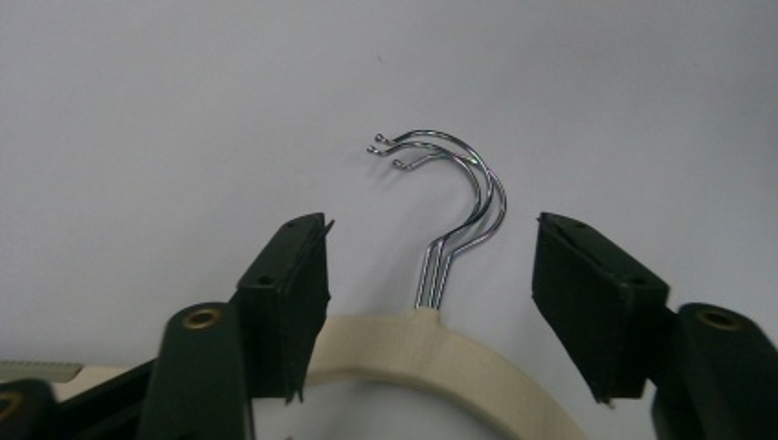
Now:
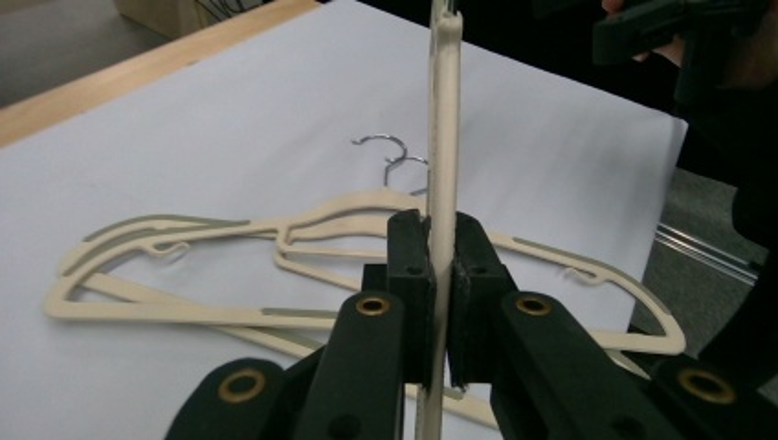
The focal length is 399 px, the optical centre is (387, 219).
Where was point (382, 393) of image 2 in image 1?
on the gripper
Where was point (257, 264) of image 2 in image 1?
out of view
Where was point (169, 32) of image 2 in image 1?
out of view
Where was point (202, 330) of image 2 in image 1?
out of view
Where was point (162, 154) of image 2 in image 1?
out of view
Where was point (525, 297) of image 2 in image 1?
on the gripper
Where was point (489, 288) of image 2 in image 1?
on the gripper
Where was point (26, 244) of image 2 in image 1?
out of view
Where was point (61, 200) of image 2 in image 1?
out of view
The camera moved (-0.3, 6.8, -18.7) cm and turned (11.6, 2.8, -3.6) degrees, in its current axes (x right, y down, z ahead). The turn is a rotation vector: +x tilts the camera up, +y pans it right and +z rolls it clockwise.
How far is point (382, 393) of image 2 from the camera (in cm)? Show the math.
In image 1: it moves with the camera, so can't triangulate
Depth ~ 5.2 cm
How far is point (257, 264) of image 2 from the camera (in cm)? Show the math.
In image 1: out of view, so can't triangulate
Depth ~ 28.4 cm
